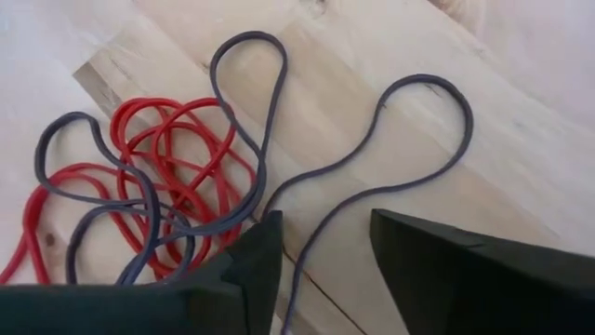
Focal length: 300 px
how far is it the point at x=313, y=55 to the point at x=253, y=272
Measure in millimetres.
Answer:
91 millimetres
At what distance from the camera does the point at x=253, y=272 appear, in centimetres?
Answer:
7.0 centimetres
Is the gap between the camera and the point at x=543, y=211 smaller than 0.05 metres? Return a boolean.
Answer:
false
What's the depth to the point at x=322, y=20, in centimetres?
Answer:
12.7 centimetres
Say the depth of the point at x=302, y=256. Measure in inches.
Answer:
4.4 inches
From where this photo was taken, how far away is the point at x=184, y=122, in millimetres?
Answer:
124 millimetres
